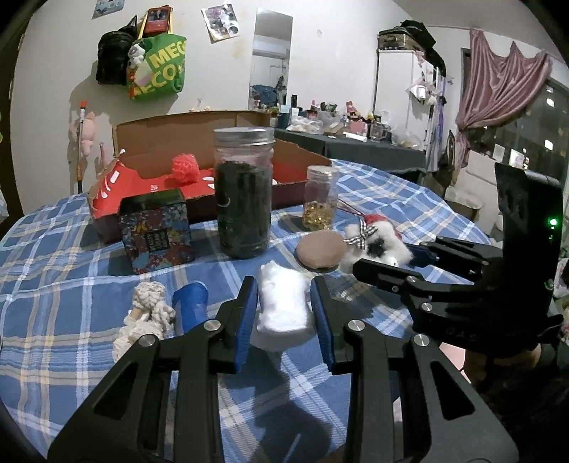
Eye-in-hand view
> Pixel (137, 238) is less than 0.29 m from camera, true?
Yes
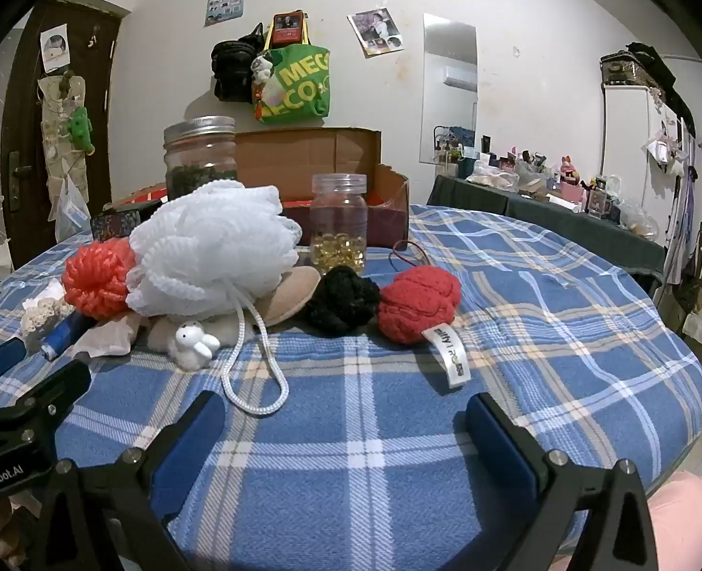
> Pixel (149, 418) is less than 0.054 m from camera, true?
No
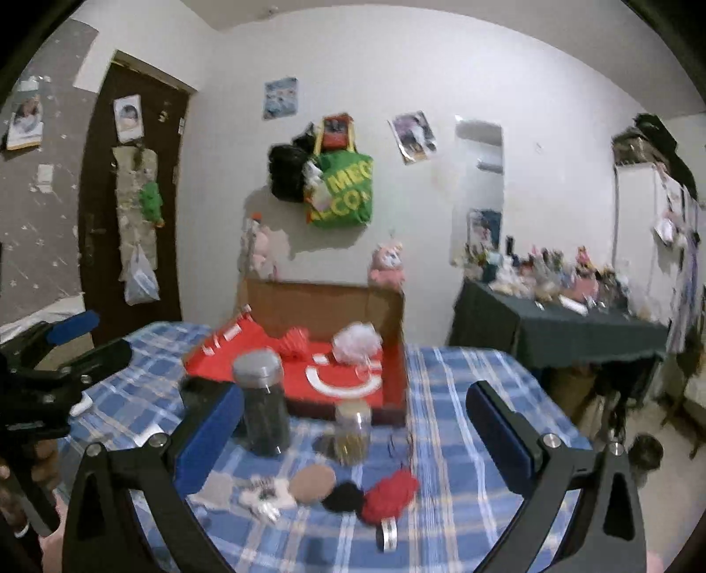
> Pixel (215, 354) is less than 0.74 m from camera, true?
Yes
